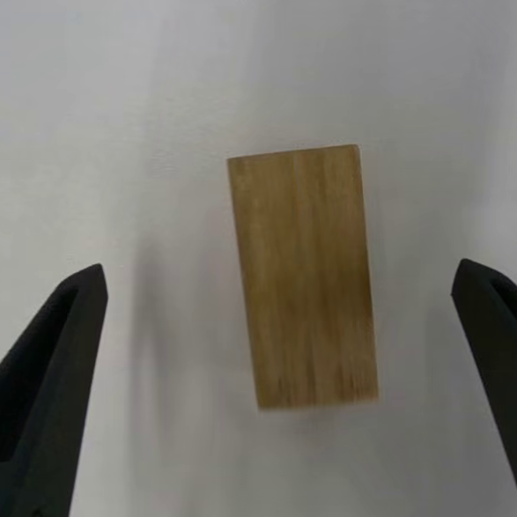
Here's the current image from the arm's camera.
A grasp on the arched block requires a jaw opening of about 2.7 cm.
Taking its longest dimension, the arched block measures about 5.6 cm.
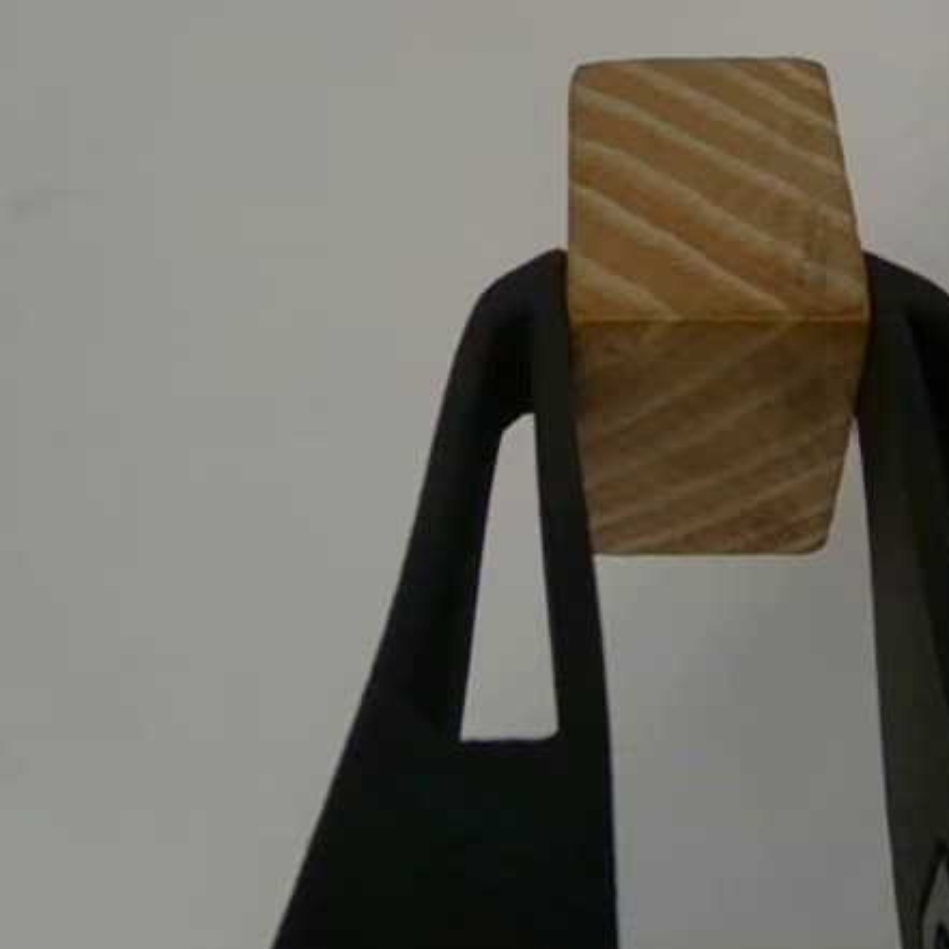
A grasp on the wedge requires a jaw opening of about 2.5 cm.
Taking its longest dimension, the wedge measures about 4.8 cm.
